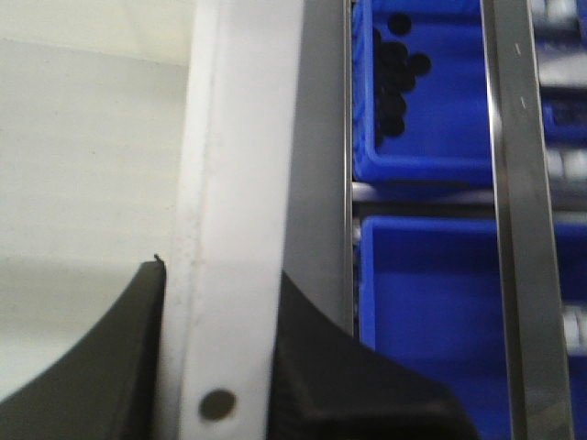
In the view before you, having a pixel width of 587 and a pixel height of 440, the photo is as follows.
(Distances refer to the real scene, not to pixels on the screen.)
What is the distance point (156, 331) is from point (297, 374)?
0.110 feet

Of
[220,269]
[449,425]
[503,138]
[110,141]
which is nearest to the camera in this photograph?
[449,425]

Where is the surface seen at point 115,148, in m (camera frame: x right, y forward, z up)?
(-0.106, 0.276, 0.033)

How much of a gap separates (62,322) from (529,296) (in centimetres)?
34.4

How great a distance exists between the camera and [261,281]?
8.3 centimetres

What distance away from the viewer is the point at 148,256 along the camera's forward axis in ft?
1.013

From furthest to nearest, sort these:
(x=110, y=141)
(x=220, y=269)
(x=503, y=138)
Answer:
1. (x=503, y=138)
2. (x=110, y=141)
3. (x=220, y=269)

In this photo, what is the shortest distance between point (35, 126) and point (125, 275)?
4.60 inches

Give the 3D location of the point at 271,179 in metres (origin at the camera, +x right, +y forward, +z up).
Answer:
(-0.004, 0.086, 0.005)

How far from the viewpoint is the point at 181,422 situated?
0.248ft

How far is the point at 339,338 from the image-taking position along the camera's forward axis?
3.13 inches

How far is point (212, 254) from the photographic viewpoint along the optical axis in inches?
3.21

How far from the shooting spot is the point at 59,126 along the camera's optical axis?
0.290 meters

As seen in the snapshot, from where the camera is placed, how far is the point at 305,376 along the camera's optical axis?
64mm

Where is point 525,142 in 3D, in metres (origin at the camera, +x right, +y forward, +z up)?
(0.192, 0.378, 0.050)

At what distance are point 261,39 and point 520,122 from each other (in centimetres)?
35.2

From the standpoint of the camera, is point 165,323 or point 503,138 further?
point 503,138

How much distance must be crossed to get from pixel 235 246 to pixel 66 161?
0.813ft

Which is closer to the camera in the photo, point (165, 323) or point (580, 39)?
point (165, 323)

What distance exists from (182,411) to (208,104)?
5.4 cm

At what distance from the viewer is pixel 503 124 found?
0.381 metres

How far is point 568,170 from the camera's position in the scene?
0.417m

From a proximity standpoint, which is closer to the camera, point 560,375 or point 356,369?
point 356,369
